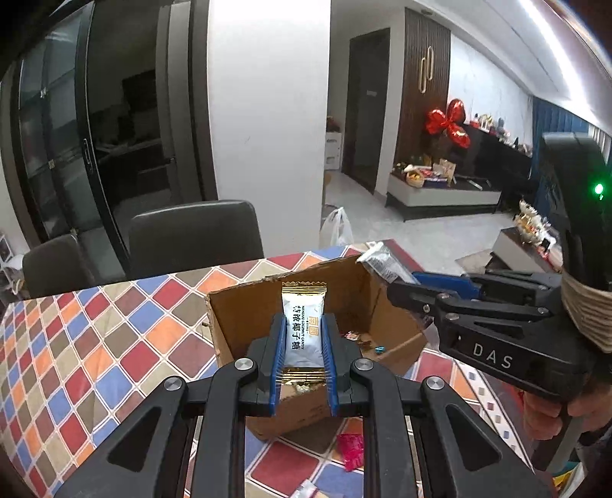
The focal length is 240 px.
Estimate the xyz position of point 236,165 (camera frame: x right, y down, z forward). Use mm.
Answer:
(-335, -474, 1079)

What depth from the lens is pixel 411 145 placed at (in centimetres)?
203.1

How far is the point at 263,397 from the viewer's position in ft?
0.22

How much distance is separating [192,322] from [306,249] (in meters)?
1.21

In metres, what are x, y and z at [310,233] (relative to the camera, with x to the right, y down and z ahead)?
(0.042, -0.169, 1.489)

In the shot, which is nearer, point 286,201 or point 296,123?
point 296,123

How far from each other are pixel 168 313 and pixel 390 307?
0.40m

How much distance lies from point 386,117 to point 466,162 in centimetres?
118.8

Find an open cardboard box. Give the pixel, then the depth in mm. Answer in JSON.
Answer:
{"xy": [244, 318], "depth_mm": 290}

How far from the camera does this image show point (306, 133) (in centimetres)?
107.9

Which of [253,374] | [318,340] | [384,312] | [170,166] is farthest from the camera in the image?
[170,166]

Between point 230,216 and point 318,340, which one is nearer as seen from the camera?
point 318,340

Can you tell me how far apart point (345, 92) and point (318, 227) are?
2.44 m

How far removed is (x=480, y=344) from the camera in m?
0.07

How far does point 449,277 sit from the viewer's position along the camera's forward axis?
143 mm

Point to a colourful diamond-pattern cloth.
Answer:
(95, 337)

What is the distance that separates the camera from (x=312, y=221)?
4.703 ft

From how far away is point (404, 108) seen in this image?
5.786ft

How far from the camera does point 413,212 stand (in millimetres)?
2146
